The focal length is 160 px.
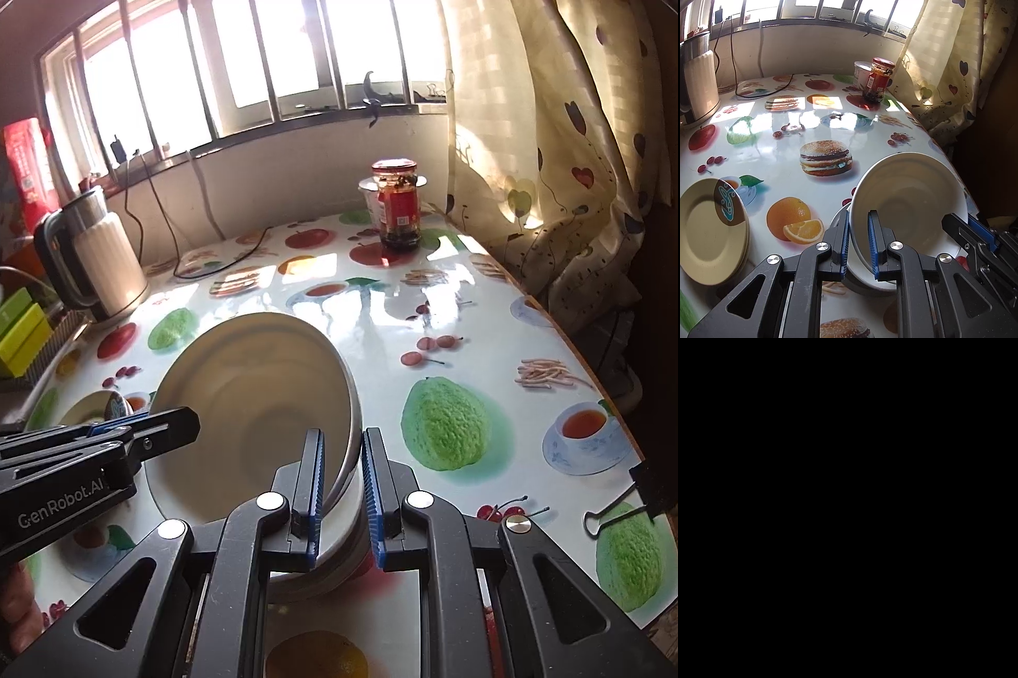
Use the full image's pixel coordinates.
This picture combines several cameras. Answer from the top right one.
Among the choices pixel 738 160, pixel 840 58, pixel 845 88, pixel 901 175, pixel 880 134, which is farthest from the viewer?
pixel 840 58

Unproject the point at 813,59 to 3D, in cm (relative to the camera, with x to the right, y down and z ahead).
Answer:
(-13.9, -42.0, 49.7)

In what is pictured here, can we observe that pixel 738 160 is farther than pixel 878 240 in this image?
Yes

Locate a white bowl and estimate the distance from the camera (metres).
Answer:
(910,197), 0.154 metres

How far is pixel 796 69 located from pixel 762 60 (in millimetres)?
145

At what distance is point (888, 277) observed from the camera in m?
0.06

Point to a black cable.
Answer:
[754,97]

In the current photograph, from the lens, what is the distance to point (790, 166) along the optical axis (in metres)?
0.26

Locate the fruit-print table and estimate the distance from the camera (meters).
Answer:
(775, 158), 0.257 meters

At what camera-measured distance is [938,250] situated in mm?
122

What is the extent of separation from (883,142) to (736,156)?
30.2cm

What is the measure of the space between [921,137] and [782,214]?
0.38 metres

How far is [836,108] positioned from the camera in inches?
15.30

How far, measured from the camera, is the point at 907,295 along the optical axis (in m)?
0.04

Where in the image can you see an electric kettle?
(691, 83)

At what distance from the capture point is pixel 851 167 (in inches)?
11.02

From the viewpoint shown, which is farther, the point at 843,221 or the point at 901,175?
the point at 901,175

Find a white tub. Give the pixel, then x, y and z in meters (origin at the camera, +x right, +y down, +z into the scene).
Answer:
(861, 74), at (0.037, -0.299, 0.439)

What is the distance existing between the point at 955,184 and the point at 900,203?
0.199 ft

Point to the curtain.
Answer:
(944, 78)

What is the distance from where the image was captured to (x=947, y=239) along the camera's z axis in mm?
123

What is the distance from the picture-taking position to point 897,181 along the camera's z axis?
0.490 feet

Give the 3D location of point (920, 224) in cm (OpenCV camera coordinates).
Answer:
(7.6, 5.9, 14.9)
